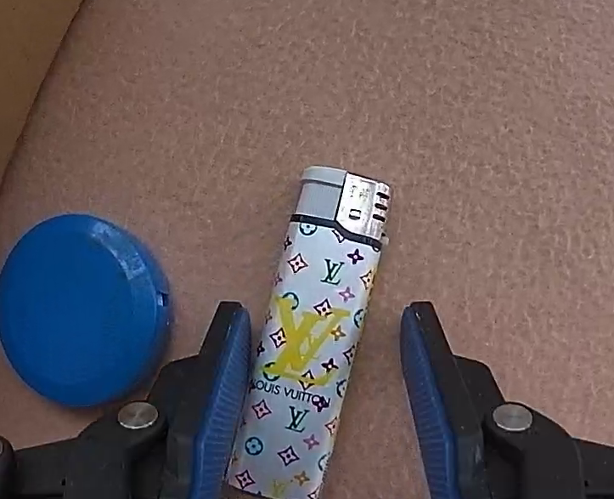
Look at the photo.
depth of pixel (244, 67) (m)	0.14
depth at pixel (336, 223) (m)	0.12
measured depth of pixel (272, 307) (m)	0.12
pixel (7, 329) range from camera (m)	0.12
